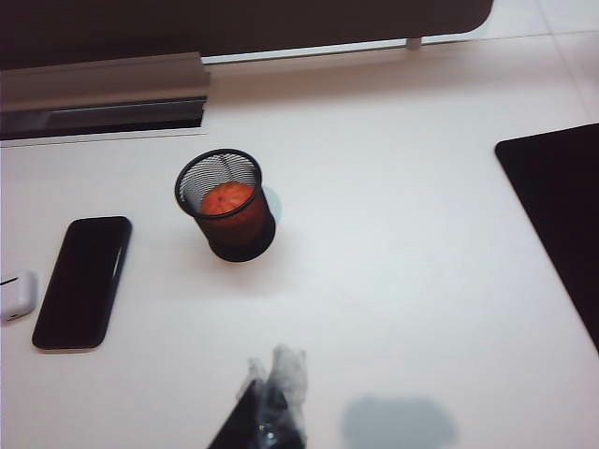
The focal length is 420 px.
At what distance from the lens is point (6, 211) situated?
59.0 centimetres

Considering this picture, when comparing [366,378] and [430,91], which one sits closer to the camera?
[366,378]

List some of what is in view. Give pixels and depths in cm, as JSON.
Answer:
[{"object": "case", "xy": [17, 296], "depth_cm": 48.7}, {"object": "phone", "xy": [82, 282], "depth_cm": 49.6}]

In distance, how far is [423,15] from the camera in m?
0.611

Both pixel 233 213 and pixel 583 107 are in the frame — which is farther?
pixel 583 107

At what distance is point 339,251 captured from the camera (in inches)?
19.20

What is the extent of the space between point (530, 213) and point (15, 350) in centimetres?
59.2

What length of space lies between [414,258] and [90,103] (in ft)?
1.877

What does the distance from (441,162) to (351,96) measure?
17.5cm

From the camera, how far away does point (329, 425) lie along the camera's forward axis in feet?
1.276

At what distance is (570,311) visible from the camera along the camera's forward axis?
1.366 ft

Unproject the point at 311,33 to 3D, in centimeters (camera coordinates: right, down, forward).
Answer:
(0.9, -28.5, 64.0)

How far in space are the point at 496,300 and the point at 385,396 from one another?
149 millimetres

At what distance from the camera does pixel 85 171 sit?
2.014 feet

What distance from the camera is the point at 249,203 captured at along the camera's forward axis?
42.4 cm

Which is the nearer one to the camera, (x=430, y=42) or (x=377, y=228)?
(x=377, y=228)

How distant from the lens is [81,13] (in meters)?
0.615

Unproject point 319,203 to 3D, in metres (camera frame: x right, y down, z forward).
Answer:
(0.018, -0.025, 0.529)
